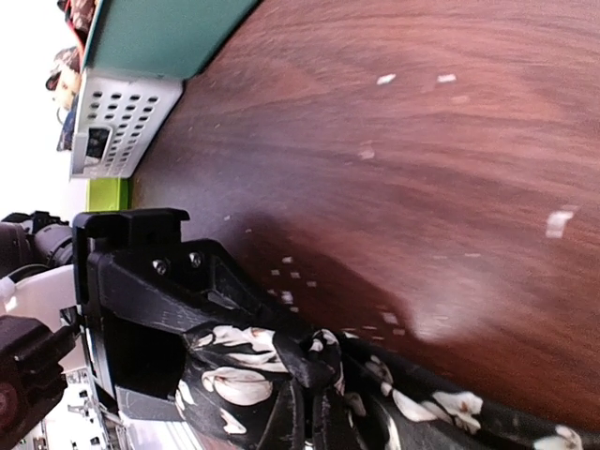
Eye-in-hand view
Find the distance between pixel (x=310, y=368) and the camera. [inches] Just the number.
3.1
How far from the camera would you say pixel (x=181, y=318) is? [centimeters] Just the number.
9.7
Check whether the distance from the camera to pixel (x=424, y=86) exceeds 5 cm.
yes
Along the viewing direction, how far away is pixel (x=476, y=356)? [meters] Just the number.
0.071
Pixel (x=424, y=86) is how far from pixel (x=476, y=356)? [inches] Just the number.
3.0
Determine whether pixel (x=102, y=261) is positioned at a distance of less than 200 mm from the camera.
yes
